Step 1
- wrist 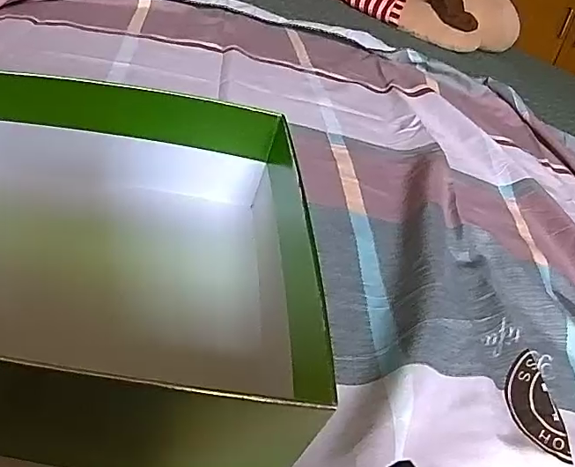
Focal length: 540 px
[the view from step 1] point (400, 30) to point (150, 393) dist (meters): 0.945
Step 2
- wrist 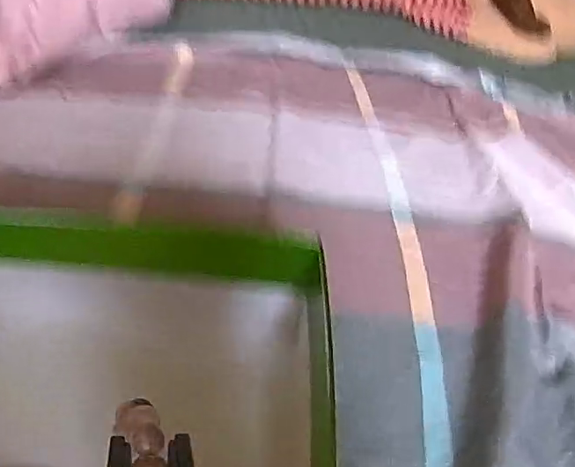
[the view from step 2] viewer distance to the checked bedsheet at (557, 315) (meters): 0.344
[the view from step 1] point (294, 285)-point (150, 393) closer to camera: point (150, 393)
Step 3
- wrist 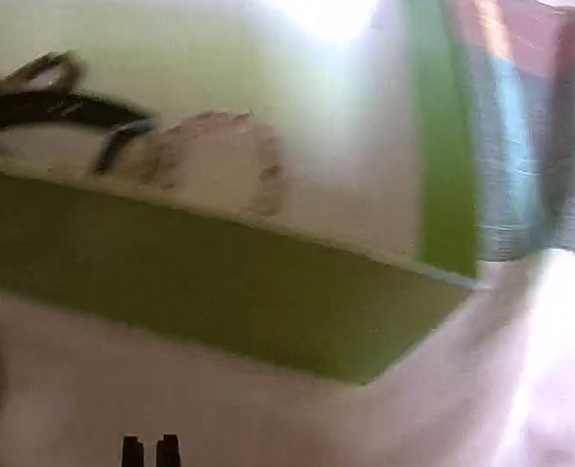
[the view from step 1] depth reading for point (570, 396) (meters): 0.336
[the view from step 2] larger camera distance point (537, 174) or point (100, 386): point (537, 174)
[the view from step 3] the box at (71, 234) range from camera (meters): 0.124
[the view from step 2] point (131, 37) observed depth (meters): 0.661
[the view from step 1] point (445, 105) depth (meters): 0.620
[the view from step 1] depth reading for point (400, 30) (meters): 0.959
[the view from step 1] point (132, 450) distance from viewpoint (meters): 0.185
